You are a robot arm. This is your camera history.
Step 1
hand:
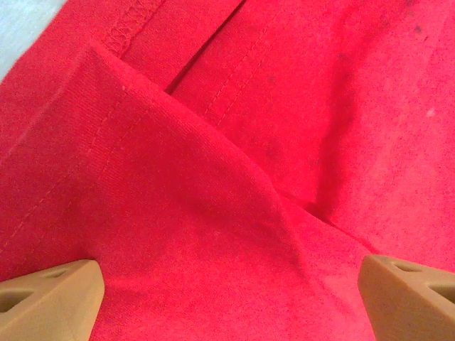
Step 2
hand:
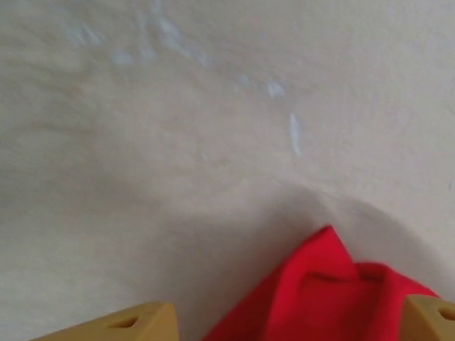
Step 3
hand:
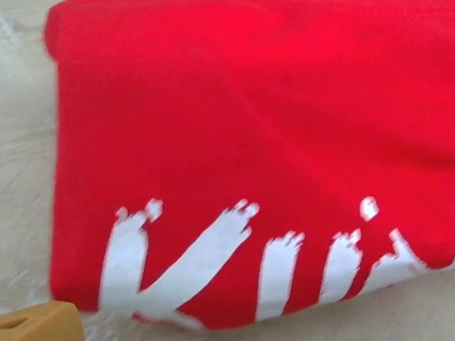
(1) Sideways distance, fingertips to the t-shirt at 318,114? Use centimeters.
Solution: 1.0 cm to the right
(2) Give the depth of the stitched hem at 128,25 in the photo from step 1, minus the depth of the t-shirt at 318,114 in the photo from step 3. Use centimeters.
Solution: -3.6 cm
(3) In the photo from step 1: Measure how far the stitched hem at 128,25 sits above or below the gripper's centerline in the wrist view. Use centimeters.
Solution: 7.5 cm up
